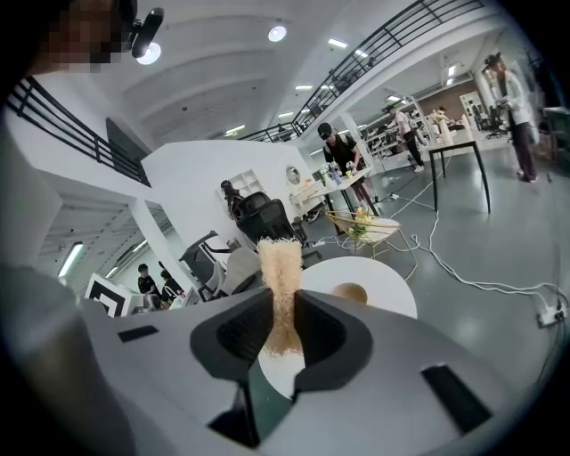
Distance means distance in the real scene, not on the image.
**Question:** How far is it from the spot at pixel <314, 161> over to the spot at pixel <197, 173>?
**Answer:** About 16.3 ft

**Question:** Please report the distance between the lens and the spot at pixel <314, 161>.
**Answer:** About 19.1 ft

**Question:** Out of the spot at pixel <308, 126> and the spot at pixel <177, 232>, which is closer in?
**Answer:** The spot at pixel <177, 232>

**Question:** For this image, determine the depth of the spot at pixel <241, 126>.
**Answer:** About 17.8 ft

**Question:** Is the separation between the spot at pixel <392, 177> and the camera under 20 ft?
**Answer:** Yes

